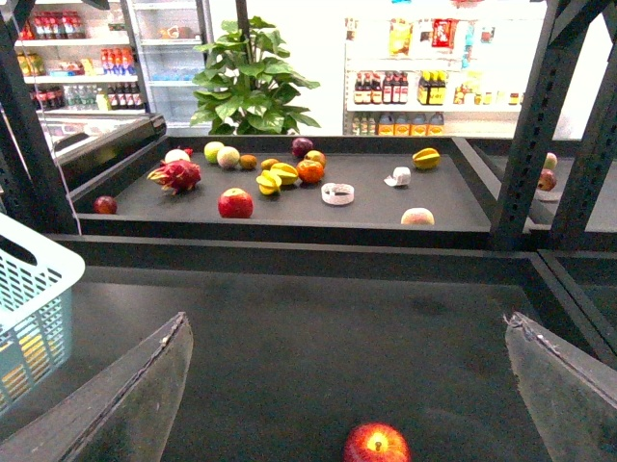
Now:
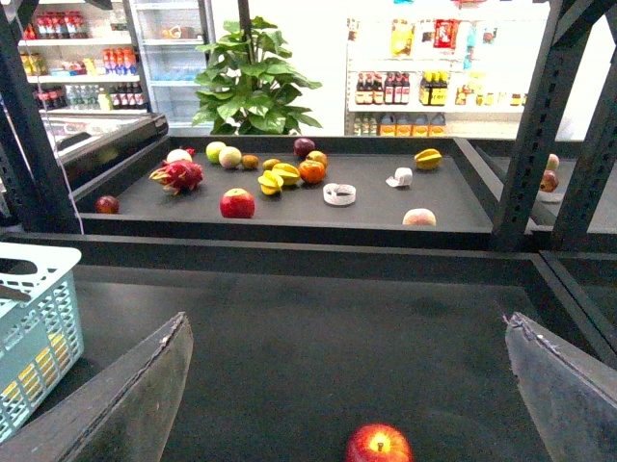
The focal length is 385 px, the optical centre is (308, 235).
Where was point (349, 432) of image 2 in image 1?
[347, 432]
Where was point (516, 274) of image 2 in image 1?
[514, 273]
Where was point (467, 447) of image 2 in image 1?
[465, 446]
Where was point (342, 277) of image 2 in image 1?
[341, 277]
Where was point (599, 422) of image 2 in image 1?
on the gripper
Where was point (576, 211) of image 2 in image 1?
[573, 210]
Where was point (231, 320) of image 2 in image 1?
[229, 319]
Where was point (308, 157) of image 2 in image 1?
[307, 157]
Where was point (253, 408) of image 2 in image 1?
[251, 408]
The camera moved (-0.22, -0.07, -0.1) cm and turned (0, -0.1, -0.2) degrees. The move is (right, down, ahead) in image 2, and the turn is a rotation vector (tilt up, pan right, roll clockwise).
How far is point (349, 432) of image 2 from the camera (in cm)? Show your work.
Match in image 1: (347, 432)
Lens distortion: small
Without the rotation = (347, 432) rotated by (0, 0.1, 0.2) degrees = (347, 432)
Disparity in x = 347 − 349 = -2 px, too small to triangulate
Estimated depth ≈ 52.9 cm
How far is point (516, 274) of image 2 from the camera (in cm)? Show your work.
Match in image 1: (514, 273)
Lens distortion: small
Without the rotation = (514, 273) rotated by (0, 0.1, 0.2) degrees = (515, 274)
Disparity in x = 515 − 516 = -1 px, too small to triangulate
Estimated depth ≈ 78.1 cm
